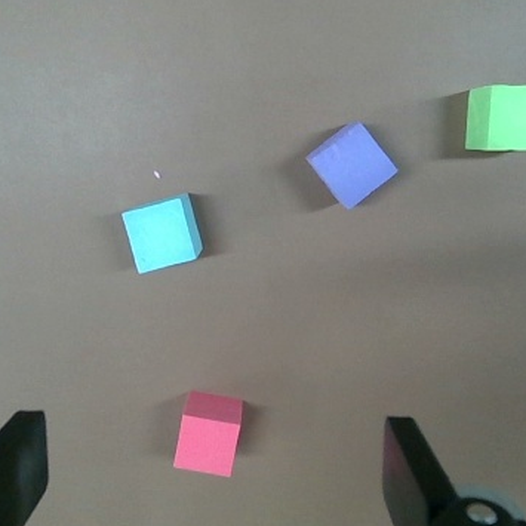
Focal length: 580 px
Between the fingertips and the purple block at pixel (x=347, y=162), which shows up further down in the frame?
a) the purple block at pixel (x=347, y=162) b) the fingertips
b
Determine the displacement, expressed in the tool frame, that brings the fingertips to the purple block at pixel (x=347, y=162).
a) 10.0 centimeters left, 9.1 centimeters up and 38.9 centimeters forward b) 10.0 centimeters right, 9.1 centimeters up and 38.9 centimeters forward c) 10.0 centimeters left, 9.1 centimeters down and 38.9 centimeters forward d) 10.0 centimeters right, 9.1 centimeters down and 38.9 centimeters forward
b
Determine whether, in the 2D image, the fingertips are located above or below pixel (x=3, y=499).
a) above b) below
a
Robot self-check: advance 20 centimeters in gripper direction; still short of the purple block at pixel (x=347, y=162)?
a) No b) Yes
b
